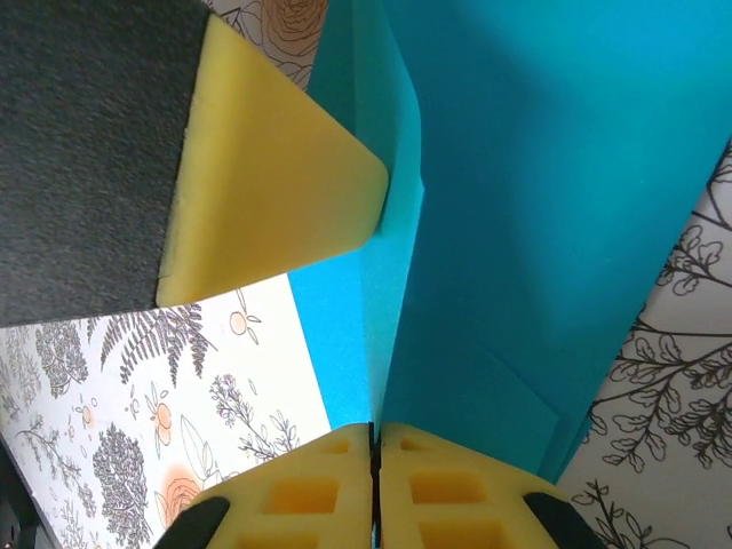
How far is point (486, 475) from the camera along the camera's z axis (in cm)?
6.8

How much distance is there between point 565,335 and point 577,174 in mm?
30

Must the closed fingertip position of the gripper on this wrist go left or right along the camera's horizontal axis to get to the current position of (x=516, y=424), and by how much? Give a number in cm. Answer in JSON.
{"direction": "right", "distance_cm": 2.9}

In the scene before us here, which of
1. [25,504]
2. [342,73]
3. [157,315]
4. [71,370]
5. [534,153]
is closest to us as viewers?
[534,153]

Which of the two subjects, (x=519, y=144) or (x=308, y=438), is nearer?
(x=519, y=144)

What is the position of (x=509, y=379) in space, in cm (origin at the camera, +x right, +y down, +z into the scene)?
(2.9, 2.2, 9.2)

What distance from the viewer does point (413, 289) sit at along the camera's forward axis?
103 mm

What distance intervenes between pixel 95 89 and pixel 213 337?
0.121 metres

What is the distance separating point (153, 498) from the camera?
192 mm

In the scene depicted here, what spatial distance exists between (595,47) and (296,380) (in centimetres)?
11.0

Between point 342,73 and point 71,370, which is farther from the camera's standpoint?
point 71,370

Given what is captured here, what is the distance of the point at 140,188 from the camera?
5.3 centimetres

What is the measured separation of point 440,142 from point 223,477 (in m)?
0.137

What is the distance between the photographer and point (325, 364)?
12.5 centimetres

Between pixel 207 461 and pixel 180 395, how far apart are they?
2.8 cm

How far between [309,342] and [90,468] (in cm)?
18.5

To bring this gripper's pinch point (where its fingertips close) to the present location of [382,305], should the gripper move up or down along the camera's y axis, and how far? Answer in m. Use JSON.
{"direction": "up", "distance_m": 0.029}

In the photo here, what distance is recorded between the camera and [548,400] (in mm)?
87

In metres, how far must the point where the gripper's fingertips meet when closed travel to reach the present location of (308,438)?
0.045

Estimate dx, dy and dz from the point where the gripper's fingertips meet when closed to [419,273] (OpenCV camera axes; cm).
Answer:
(1.0, -3.6, 0.9)

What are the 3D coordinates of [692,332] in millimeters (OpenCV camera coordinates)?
(55, 10, 75)

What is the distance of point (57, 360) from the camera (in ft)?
0.829

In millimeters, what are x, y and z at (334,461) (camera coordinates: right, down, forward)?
(-6, 31, 73)

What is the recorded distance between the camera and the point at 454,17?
0.094 metres

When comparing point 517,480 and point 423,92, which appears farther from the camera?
point 423,92

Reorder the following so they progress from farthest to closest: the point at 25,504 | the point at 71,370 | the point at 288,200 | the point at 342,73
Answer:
the point at 25,504 > the point at 71,370 > the point at 342,73 > the point at 288,200

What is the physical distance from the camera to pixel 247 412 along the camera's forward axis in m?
0.149
